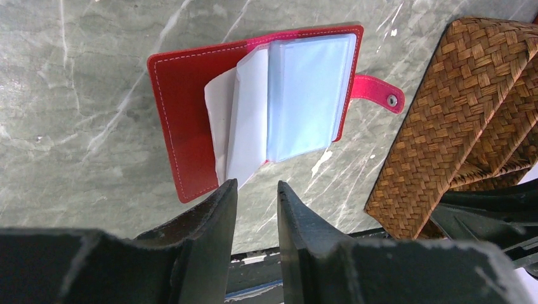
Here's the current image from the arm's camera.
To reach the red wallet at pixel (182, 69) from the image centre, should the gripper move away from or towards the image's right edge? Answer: away from
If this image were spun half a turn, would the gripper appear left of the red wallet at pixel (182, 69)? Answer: yes
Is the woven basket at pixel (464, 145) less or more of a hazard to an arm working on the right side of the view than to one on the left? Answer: more
